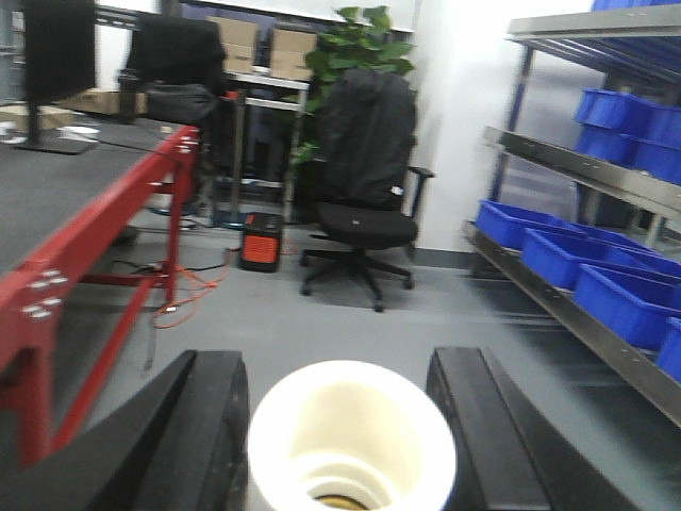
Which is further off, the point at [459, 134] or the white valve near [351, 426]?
point at [459, 134]

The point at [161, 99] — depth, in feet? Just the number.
8.5

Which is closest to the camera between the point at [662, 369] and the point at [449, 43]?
point at [662, 369]

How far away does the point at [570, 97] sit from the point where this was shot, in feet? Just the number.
10.5

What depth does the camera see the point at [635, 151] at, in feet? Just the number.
7.5

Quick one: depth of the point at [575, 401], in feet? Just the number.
7.2

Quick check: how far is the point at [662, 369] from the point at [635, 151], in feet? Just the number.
3.3

